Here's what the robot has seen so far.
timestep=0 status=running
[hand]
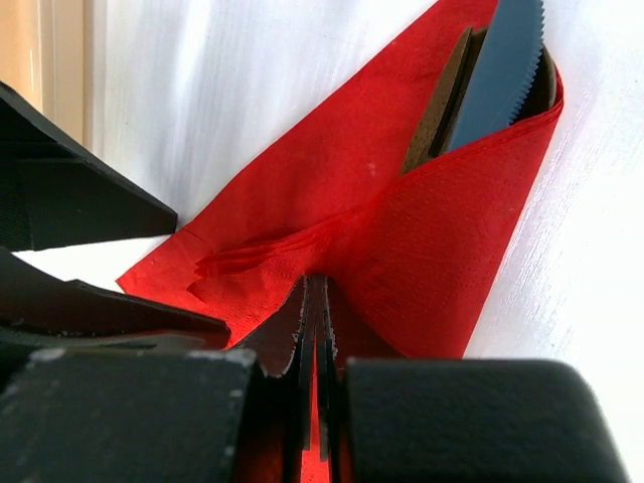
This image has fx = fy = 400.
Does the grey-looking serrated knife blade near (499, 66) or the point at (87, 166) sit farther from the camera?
Probably the point at (87, 166).
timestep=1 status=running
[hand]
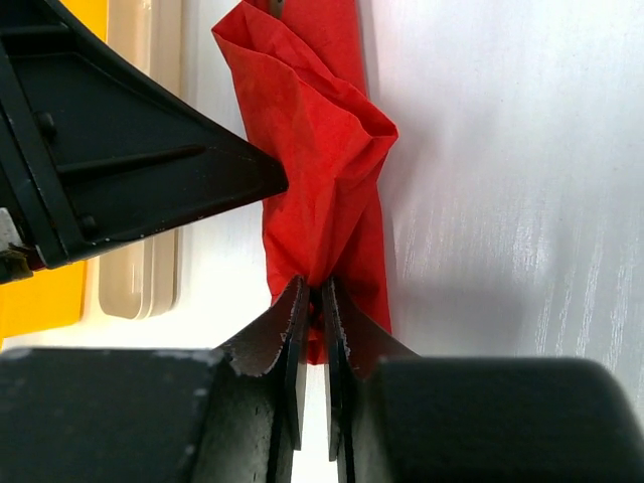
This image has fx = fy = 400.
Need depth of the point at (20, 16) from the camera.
Close to 10.6 cm.
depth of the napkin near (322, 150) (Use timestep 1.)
Roughly 12.6 cm.
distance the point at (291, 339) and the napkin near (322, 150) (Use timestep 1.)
Around 6.4 cm, point to point.
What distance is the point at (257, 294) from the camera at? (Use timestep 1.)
About 18.7 cm.
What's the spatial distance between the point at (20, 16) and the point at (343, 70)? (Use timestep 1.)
Somewhere around 10.0 cm.
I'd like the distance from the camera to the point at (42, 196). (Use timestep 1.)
10.0 cm.
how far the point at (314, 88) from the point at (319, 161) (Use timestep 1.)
Around 3.1 cm, point to point.
